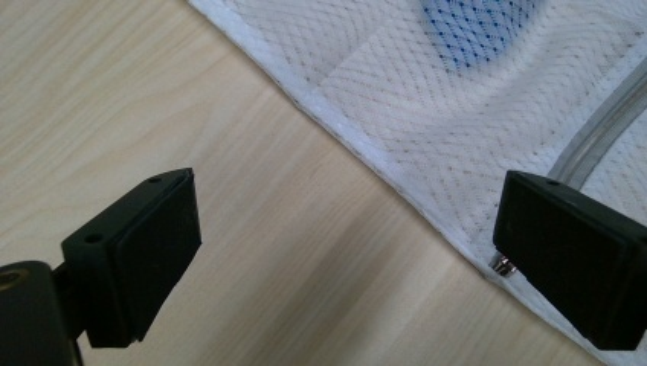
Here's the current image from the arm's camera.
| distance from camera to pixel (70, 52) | 16 centimeters |
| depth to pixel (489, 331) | 14 centimeters |
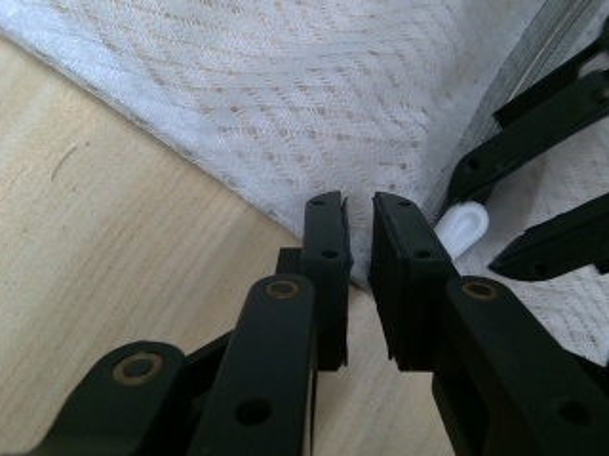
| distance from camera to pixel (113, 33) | 10 centimeters |
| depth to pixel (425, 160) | 12 centimeters |
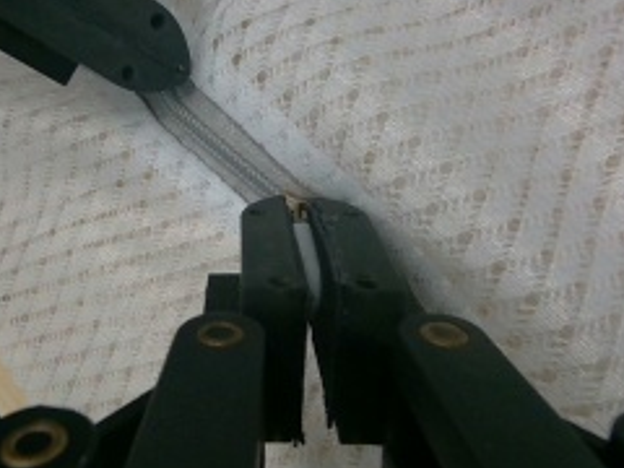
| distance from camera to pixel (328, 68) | 12 centimeters |
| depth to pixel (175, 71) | 12 centimeters |
